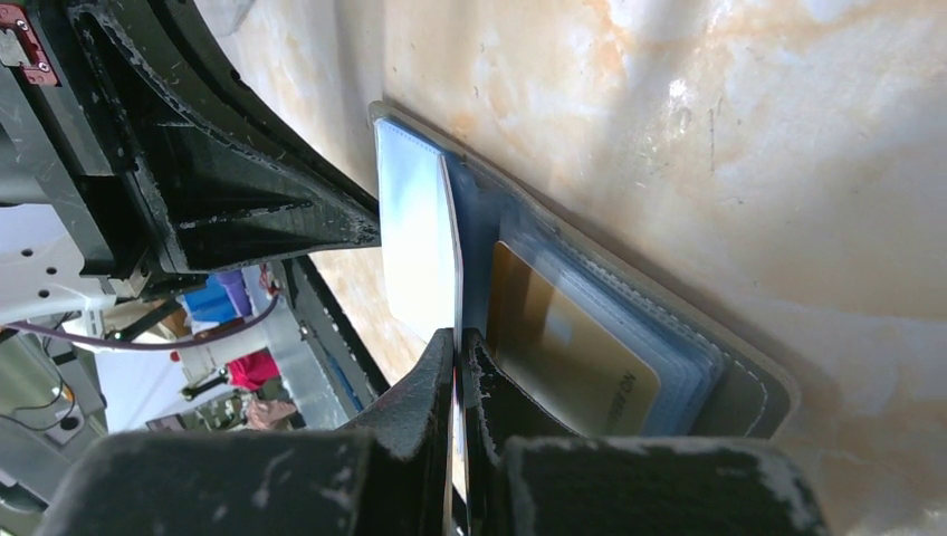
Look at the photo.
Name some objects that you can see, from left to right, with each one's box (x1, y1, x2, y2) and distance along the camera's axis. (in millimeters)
- red cloth: [227, 350, 279, 391]; 2817 mm
- gold card: [487, 241, 660, 436]; 116 mm

